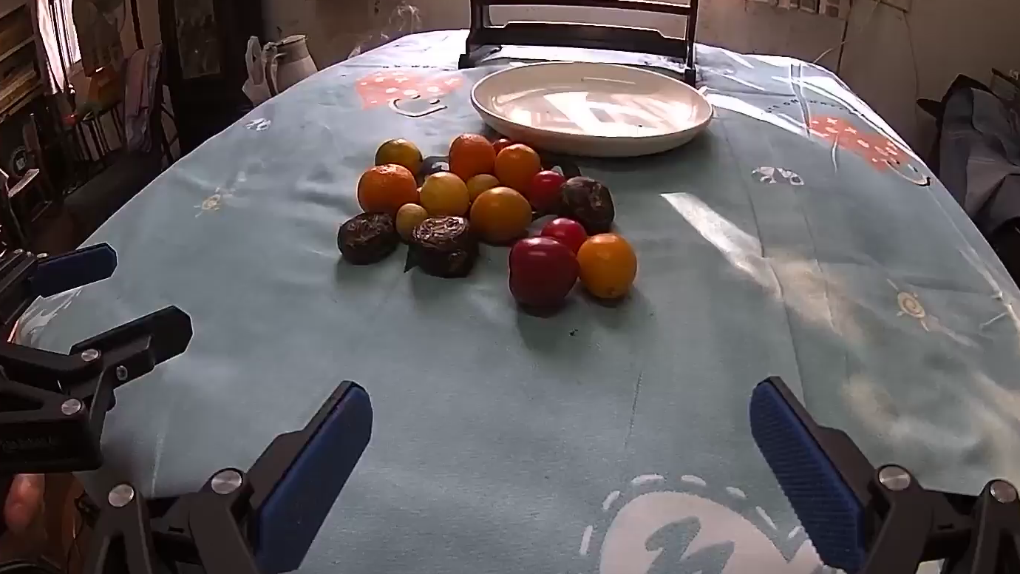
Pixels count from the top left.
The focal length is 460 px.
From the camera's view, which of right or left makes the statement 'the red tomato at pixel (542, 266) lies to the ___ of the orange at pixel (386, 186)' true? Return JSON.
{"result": "right"}
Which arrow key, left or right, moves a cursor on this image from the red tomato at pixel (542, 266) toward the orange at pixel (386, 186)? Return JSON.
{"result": "left"}
